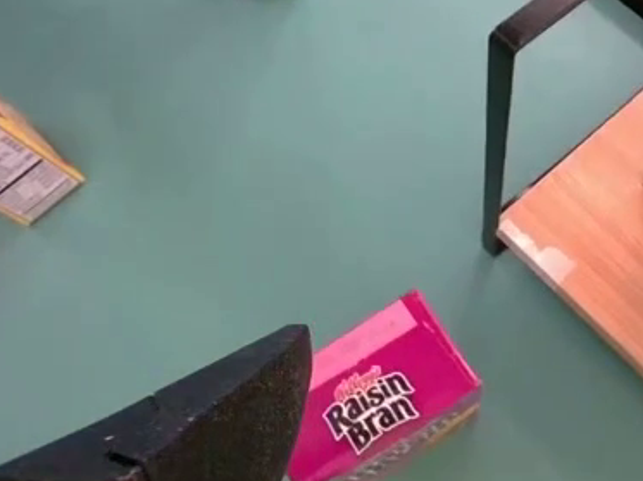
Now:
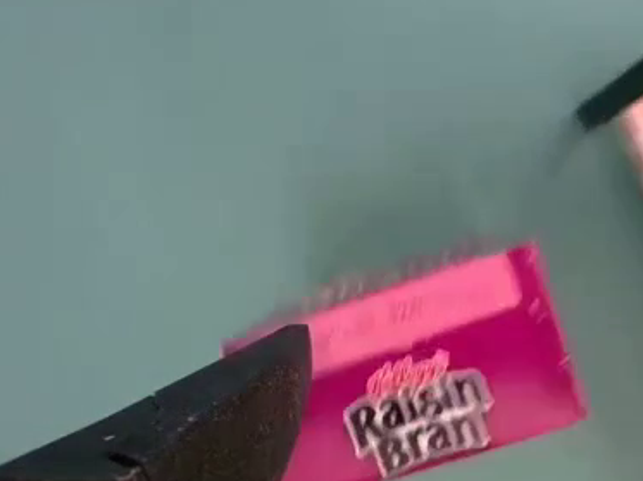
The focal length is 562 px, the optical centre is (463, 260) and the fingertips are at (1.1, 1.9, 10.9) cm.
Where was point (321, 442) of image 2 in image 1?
[309, 438]
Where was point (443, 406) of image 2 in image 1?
[384, 396]
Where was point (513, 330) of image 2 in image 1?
[416, 341]
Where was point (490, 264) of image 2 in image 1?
[396, 306]
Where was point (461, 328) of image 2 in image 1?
[384, 347]
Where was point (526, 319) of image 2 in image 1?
[423, 333]
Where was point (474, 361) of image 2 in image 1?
[397, 366]
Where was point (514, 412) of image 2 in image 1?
[430, 392]
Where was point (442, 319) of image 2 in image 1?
[372, 346]
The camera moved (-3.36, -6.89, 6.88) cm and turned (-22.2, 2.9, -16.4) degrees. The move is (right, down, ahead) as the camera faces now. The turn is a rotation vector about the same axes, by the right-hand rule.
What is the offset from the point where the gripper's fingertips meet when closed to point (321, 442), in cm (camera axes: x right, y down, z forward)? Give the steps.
In image 1: (309, 438)
Lens distortion: small
With the camera's turn undone = (309, 438) rotated by (22.2, -2.9, 16.4) degrees = (270, 165)
Disparity in y = 165 - 442 = -277 px
Pixels from centre = 165 - 260 = -95 px
Depth = (focal length × move down - pixels from centre × move ahead) / disparity = (562 × (-6.89) - (-95) × 6.88) / (-277) = (-3872.18 - (-653.6)) / (-277) = -3218.58 / (-277) = 11.6 cm
Right of the camera = (x - centre x) × depth / focal length = (321 - 463) × 11.6 / 562 = -2.9 cm
Down from the camera = (y - centre y) × depth / focal length = (442 - 260) × 11.6 / 562 = 3.8 cm
From the fingertips = (right, down, depth) - fingertips = (-2.9, 3.8, 11.6) - (1.1, 1.9, 10.9) = (-4.0, 1.9, 0.7) cm
Would the fingertips close on that exact spot? no
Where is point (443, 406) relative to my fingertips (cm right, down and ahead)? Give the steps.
In image 1: (384, 396)
Lens distortion: small
With the camera's turn undone = (384, 396) rotated by (22.2, -2.9, 16.4) degrees = (352, 146)
Disparity in y = 146 - 406 = -260 px
Pixels from centre = 146 - 260 = -114 px
Depth = (focal length × move down - pixels from centre × move ahead) / disparity = (562 × (-6.89) - (-114) × 6.88) / (-260) = (-3872.18 - (-784.32)) / (-260) = -3087.86 / (-260) = 11.9 cm
Right of the camera = (x - centre x) × depth / focal length = (443 - 463) × 11.9 / 562 = -0.4 cm
Down from the camera = (y - centre y) × depth / focal length = (406 - 260) × 11.9 / 562 = 3.1 cm
From the fingertips = (right, down, depth) - fingertips = (-0.4, 3.1, 11.9) - (1.1, 1.9, 10.9) = (-1.5, 1.2, 1.0) cm
Would the fingertips close on that exact spot? maybe
